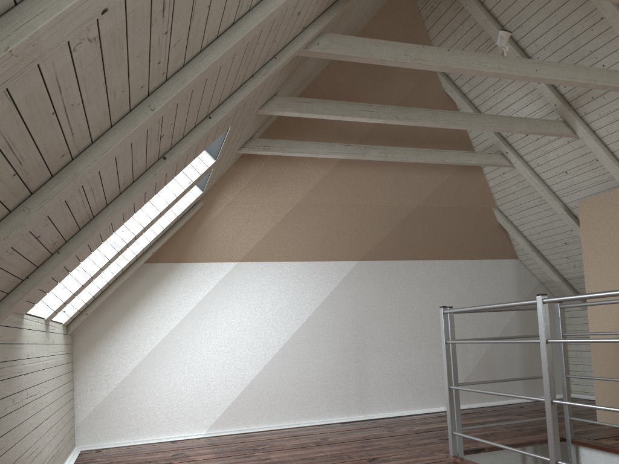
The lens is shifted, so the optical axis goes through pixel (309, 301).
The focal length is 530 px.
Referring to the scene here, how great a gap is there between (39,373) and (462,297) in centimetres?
343

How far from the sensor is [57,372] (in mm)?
2993

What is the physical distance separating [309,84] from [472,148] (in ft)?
4.67

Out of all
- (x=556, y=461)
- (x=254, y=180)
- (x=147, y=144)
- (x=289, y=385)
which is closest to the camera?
(x=147, y=144)

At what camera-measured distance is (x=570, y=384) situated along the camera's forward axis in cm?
494

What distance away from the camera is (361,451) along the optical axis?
3161mm

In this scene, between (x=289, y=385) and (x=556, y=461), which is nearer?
(x=556, y=461)

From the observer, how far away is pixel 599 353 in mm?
3632

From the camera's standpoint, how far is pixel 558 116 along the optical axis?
3397 mm

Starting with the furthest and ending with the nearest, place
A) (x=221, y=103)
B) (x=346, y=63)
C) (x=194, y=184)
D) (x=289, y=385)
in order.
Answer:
(x=289, y=385) > (x=346, y=63) > (x=194, y=184) > (x=221, y=103)

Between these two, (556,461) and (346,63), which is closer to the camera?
(556,461)

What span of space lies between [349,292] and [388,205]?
0.76m

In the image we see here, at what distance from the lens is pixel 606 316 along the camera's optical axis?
3566 mm

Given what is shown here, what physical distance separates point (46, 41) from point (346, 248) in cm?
364

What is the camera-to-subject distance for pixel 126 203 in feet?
6.10

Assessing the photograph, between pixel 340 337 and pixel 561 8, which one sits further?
pixel 340 337

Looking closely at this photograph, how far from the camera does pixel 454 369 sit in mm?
3030

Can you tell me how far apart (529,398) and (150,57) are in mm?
2010

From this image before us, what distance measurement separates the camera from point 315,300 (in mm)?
4258

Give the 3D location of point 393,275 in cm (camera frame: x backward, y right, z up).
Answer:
(-448, 71, 21)

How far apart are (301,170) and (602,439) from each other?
260 centimetres

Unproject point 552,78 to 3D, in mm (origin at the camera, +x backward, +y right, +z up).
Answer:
(-2570, 1173, 1075)

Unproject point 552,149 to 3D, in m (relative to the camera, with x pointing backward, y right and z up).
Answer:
(-3.63, 1.66, 1.04)
